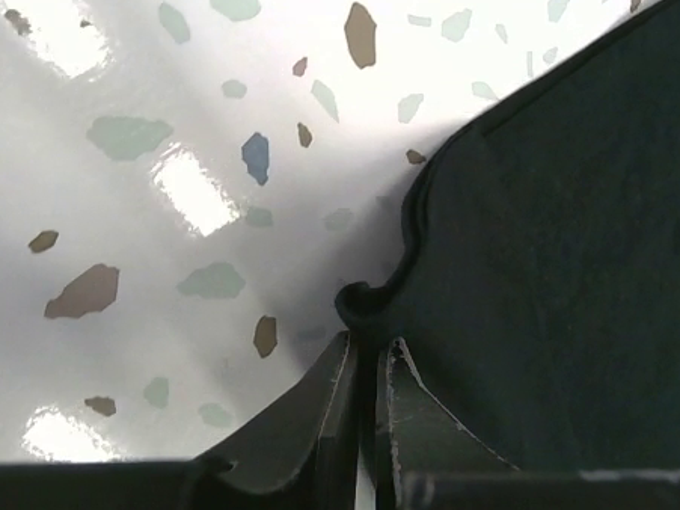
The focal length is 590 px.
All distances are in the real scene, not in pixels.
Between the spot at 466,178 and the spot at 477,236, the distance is 2.2 cm.
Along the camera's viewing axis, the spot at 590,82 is 25.1 cm out.
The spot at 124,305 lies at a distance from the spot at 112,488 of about 14.9 cm.
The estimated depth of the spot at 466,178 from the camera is 22.0 cm.
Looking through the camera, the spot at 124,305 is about 17.5 cm away.
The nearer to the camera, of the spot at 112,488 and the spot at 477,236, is the spot at 112,488.
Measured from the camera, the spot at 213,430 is 19.2 cm away.
